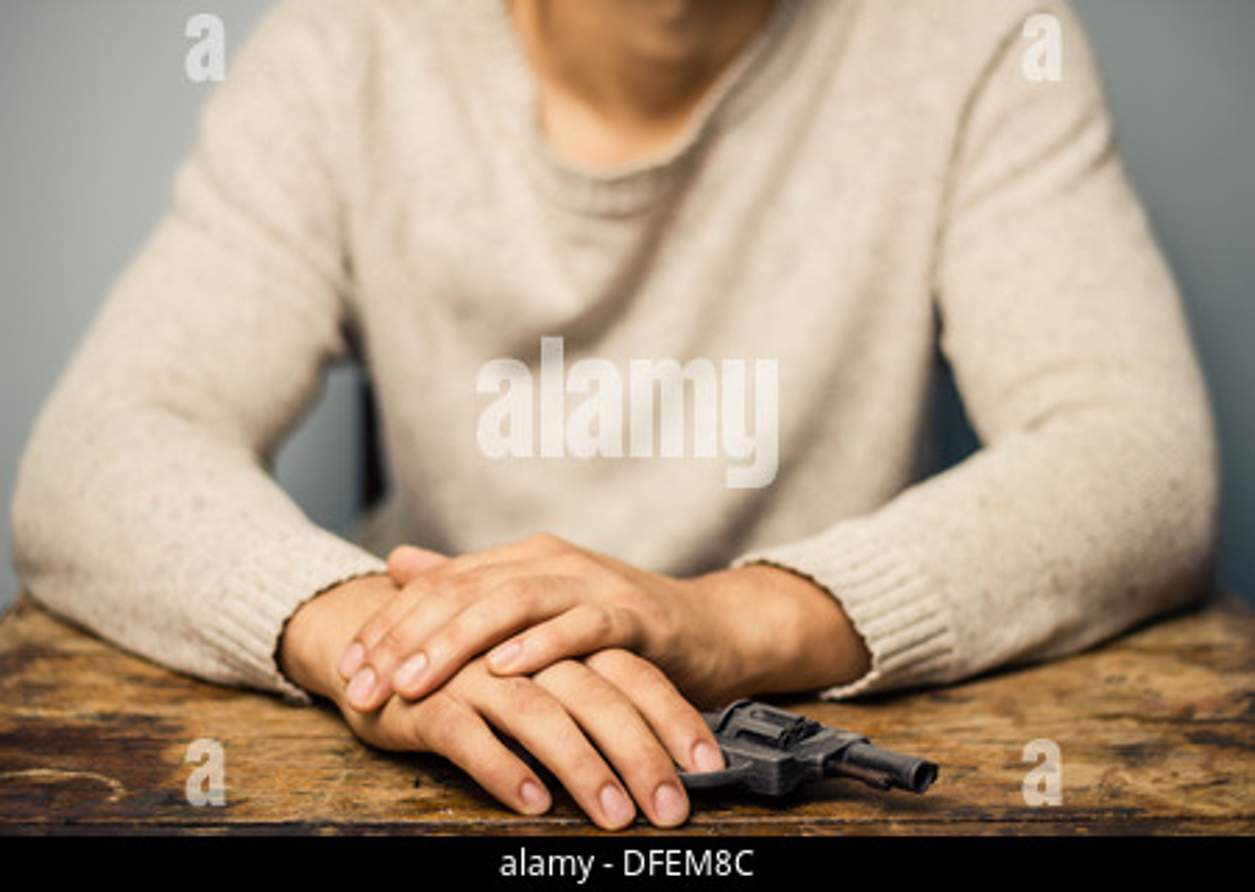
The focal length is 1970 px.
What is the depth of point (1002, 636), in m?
1.041
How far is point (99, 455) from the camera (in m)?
1.112
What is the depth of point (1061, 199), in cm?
121.2
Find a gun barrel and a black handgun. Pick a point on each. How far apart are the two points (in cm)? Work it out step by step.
Gun barrel: pixel (888, 767), depth ≈ 84.8 cm
Black handgun: pixel (799, 754), depth ≈ 86.2 cm
Offset in the image plane ≈ 3.7 cm
Depth offset = 86.2 − 84.8 = 1.4 cm
Straight-line distance = √(offset in the image plane² + depth offset²) = √(3.7² + 1.4²) = 4.0 cm
